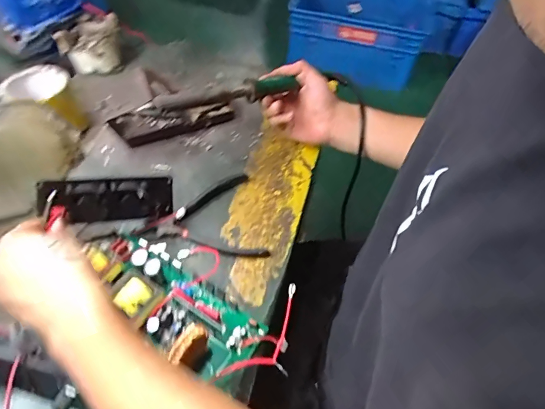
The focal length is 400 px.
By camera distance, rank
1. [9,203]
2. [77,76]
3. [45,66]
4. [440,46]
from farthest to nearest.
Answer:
[440,46]
[77,76]
[45,66]
[9,203]

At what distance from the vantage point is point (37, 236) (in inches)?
13.66

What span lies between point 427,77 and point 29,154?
2010 mm

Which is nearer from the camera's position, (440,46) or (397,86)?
(397,86)

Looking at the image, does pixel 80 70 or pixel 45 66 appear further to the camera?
pixel 80 70

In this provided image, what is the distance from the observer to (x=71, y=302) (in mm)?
307

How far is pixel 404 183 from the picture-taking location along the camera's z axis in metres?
0.318

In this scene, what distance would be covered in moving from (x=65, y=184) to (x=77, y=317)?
177mm

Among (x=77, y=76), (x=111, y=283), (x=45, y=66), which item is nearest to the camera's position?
(x=111, y=283)

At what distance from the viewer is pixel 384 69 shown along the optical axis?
1.615 m

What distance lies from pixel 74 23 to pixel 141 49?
10.4 centimetres

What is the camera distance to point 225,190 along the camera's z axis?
1.698 feet

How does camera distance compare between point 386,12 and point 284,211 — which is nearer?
point 284,211

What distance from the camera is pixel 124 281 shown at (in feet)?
1.324

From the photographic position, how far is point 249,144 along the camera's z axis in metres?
0.573

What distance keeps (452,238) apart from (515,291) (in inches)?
2.00

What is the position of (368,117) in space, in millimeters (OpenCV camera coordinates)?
(123, -111, 514)

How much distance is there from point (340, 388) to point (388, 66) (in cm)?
151.6

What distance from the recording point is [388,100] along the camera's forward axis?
1.716 metres

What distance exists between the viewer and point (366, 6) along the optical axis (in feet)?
5.716

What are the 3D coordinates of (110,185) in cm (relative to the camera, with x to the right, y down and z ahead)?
(-17.6, -2.0, 43.5)

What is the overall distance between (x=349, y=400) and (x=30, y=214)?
0.419 meters

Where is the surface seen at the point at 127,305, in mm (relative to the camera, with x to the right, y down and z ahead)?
(-136, 95, 377)
